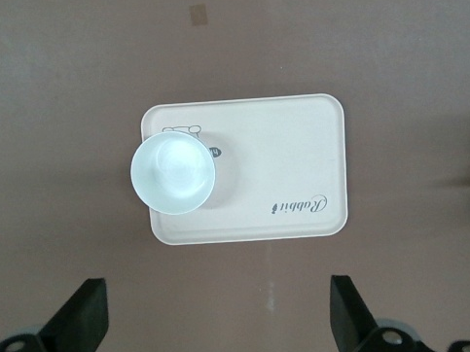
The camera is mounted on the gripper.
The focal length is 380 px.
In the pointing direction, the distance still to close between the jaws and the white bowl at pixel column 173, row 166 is 16.0 inches.
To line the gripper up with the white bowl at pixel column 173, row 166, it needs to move 3.8 inches left.
